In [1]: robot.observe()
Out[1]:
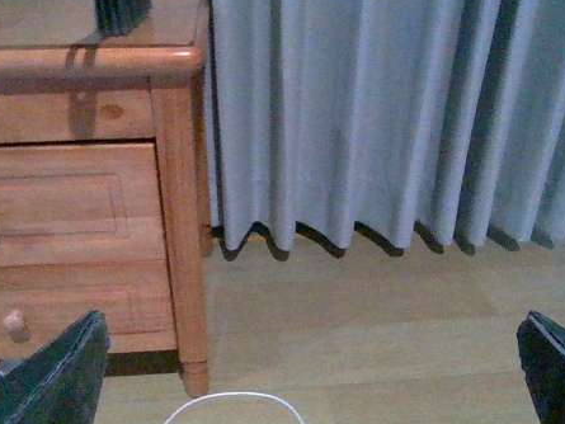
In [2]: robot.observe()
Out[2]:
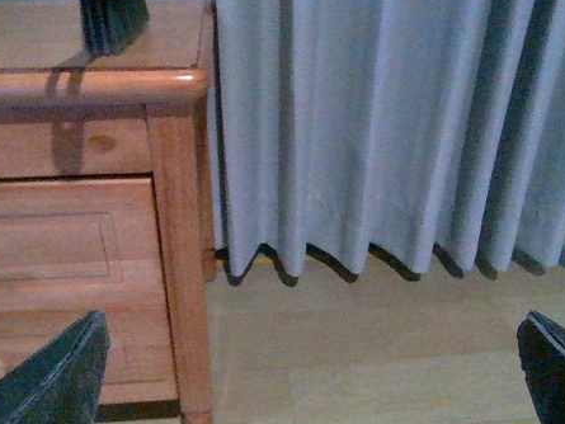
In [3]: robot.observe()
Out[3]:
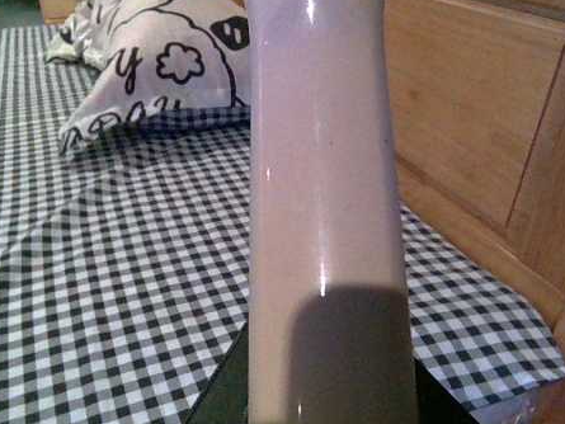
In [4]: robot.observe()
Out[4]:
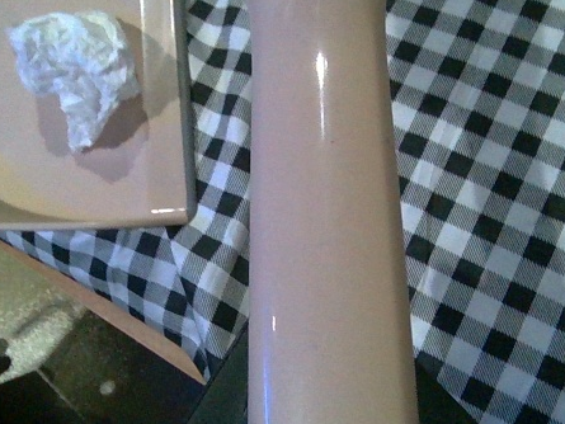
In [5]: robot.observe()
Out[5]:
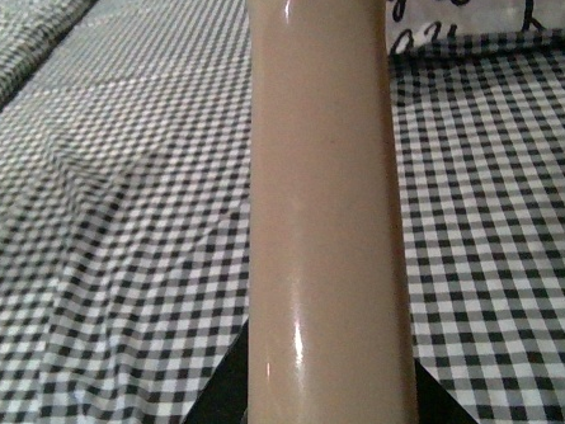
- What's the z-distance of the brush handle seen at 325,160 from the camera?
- 7.8 cm.
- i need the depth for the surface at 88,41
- 111.1 cm.
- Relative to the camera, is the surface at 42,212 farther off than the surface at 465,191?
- Yes.
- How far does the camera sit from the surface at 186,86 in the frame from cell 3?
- 72.1 cm.
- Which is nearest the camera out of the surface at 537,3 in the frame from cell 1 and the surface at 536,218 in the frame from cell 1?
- The surface at 537,3 in the frame from cell 1.
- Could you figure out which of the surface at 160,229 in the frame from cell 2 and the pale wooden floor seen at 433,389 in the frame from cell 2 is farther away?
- The pale wooden floor seen at 433,389 in the frame from cell 2.
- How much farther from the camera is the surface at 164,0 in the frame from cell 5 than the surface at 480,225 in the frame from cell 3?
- 66.9 cm.
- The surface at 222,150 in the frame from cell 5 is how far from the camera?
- 68.1 cm.
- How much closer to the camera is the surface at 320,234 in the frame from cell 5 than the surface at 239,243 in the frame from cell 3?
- 48.5 cm.
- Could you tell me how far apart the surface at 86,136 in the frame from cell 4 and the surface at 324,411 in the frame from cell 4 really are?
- 19.9 cm.
